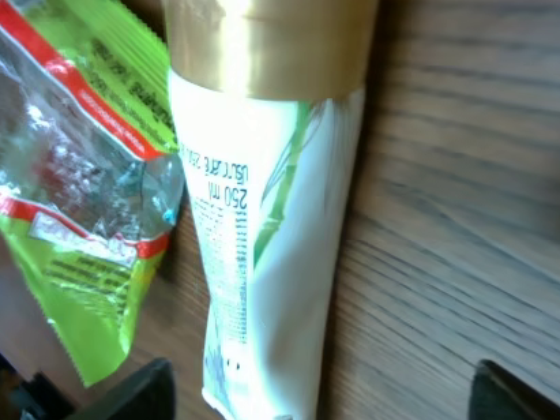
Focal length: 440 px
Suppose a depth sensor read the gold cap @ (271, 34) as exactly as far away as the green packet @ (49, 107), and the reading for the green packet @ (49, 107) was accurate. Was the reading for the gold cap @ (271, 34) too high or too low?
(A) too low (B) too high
B
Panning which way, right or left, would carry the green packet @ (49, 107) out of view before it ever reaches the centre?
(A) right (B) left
A
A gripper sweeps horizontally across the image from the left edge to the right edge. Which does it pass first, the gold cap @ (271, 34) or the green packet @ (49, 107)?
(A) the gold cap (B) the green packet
B
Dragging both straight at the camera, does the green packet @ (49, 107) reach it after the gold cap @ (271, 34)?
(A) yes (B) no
A
